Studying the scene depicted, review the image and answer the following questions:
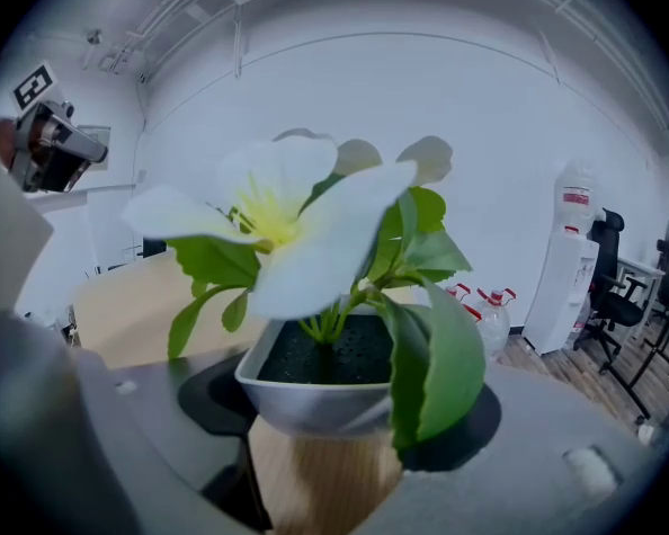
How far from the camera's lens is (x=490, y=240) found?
80.7cm

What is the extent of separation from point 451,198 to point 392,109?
0.591m

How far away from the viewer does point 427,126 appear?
695 millimetres

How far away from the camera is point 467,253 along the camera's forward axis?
86.6 cm

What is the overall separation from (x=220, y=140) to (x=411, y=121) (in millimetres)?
1282

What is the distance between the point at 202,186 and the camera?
105.4 centimetres

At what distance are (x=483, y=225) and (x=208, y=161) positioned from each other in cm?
191.2

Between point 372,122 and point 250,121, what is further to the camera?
point 250,121

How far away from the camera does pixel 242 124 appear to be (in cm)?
86.2

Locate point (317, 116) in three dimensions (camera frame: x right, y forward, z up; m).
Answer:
(-0.099, 0.792, 0.879)

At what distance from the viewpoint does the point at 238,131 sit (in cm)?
88.3

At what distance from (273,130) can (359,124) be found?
1.767 feet

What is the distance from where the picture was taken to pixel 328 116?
78.2 cm

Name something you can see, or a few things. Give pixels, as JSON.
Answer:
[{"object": "pot", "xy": [321, 390]}, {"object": "flower", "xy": [275, 222]}]

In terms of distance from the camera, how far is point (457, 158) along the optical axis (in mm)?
715

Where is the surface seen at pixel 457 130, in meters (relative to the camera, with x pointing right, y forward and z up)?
(0.685, 0.658, 0.751)

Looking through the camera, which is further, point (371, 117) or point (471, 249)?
point (471, 249)
